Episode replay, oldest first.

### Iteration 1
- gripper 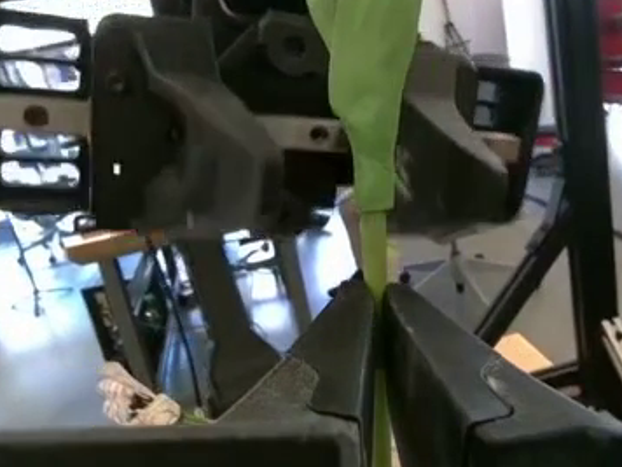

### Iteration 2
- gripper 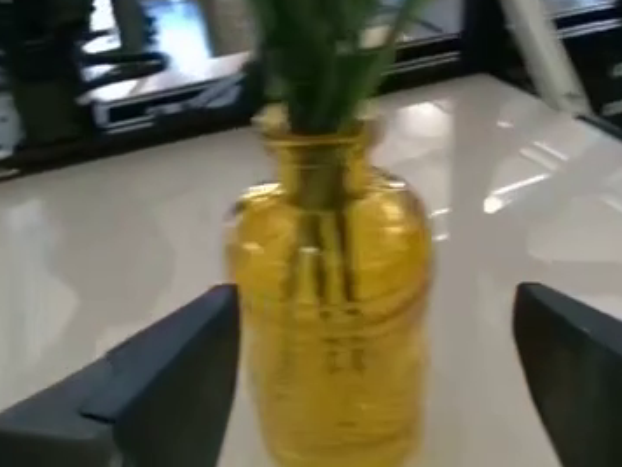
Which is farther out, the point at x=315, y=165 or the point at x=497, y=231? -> point at x=497, y=231
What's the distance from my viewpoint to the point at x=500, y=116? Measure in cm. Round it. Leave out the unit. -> 44
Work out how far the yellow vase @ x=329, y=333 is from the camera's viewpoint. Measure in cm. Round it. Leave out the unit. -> 16
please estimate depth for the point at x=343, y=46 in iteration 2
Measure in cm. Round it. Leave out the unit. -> 13
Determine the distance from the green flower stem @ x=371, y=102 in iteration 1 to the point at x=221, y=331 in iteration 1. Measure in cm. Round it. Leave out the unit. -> 46
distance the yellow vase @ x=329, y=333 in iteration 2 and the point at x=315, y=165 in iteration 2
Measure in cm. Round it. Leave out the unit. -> 5
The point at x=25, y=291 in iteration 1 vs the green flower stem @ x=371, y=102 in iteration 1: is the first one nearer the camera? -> nope
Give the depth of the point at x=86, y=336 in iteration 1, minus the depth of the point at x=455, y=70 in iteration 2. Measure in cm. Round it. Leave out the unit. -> 259
